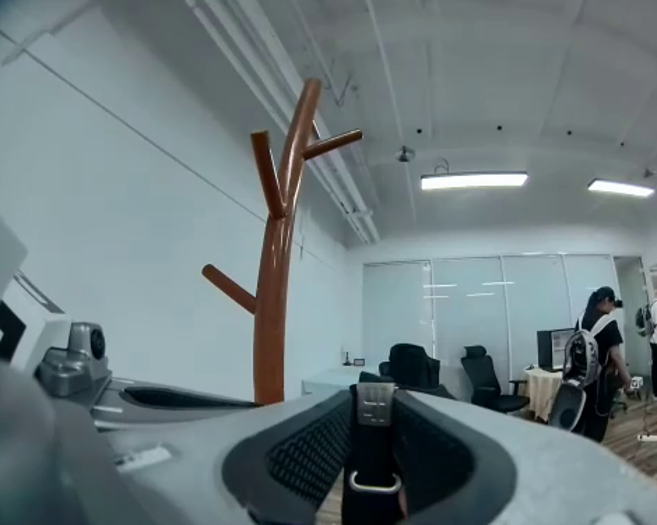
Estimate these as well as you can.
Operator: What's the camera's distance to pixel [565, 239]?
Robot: approximately 208.0 cm
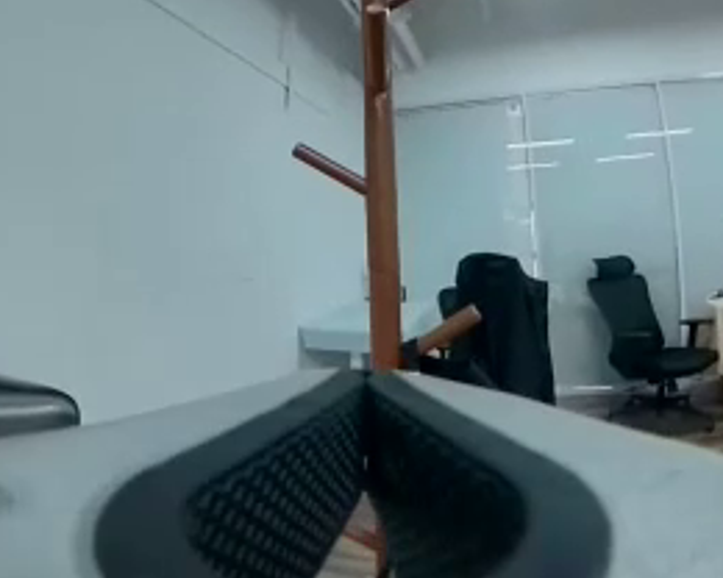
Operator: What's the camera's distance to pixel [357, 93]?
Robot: approximately 315.5 cm
